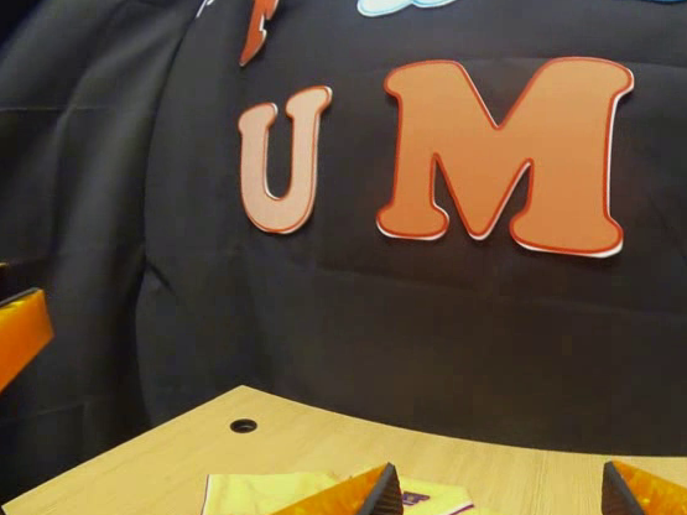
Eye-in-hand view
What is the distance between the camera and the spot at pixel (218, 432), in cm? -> That's 66.8 cm.
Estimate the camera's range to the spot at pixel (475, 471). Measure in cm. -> Maybe 50.9 cm.
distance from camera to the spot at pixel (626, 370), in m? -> Around 0.454 m.
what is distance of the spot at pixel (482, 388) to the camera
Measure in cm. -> It's about 59.0 cm away.
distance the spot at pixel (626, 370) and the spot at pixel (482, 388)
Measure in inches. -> About 9.4 in, straight-line.
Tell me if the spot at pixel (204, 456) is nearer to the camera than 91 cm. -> Yes.
